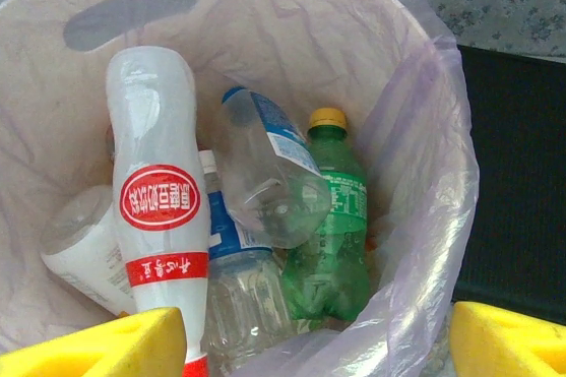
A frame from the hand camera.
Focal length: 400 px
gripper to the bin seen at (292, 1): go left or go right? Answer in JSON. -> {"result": "left"}
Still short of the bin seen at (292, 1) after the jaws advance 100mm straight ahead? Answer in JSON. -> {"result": true}
